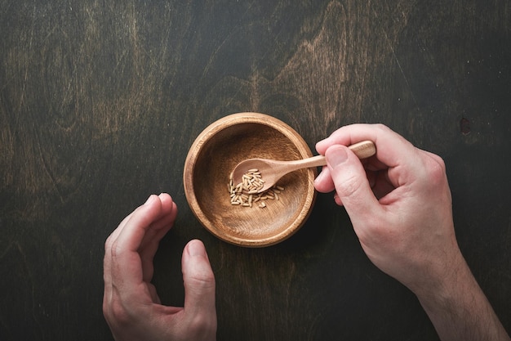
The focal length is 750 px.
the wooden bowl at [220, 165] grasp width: 11.1 centimeters.
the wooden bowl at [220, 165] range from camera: 62.9 centimeters.
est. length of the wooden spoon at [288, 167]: 11.9 centimeters.
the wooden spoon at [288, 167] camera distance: 59.4 centimeters.
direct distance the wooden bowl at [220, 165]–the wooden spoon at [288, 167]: 6.6 centimeters.
